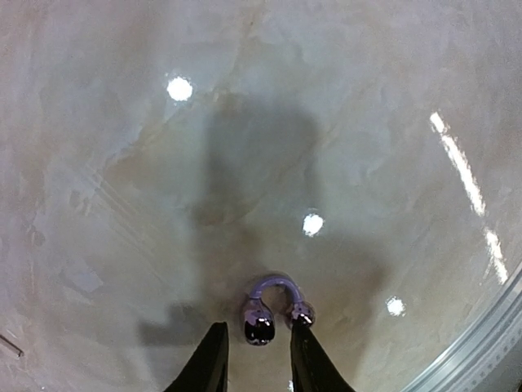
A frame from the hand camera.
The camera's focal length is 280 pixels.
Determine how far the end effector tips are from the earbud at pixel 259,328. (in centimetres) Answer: 0.3 centimetres
